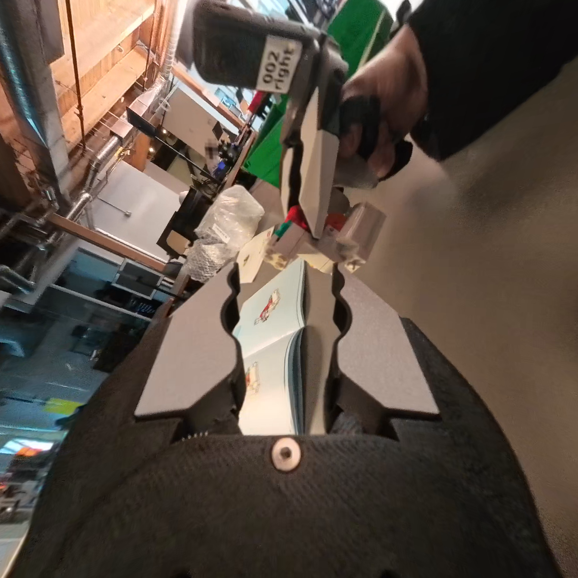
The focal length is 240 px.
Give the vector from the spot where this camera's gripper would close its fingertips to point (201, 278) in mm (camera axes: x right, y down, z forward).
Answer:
(-243, -13, 518)

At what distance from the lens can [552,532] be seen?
0.09 meters

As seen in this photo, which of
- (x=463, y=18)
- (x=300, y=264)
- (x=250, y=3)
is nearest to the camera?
(x=463, y=18)

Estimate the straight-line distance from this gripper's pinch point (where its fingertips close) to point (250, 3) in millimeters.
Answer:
6981

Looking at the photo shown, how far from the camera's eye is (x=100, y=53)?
3810 mm

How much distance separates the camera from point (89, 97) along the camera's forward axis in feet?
15.04

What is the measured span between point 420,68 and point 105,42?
19.881 ft

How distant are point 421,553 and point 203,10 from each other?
268mm

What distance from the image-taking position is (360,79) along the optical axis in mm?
175

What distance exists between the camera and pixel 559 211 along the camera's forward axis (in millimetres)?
136

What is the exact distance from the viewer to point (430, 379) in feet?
0.23

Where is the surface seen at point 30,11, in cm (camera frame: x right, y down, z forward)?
(-206.3, -221.6, 193.5)

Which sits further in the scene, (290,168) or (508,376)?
(290,168)

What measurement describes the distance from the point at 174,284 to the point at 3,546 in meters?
4.14

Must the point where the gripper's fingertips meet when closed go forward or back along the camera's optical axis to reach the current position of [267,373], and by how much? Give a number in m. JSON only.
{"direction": "forward", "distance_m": 0.101}

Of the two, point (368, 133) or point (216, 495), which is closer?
point (216, 495)

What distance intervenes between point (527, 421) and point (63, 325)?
6859 millimetres

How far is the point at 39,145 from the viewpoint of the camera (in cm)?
304.3

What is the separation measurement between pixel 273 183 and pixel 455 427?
59.8 centimetres

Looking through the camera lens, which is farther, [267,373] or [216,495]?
[267,373]

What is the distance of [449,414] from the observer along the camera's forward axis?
0.201 feet

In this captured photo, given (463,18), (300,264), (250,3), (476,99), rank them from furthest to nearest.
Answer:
1. (250,3)
2. (300,264)
3. (476,99)
4. (463,18)

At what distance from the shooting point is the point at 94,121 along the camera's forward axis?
4.58 meters

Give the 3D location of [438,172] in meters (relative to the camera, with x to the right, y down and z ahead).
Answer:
(0.135, -0.106, 0.219)

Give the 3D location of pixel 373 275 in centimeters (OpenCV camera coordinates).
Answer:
(7.9, -1.2, 22.7)

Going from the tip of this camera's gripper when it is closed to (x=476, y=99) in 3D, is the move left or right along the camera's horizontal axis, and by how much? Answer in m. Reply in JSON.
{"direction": "right", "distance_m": 0.144}

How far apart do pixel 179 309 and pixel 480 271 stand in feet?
0.58
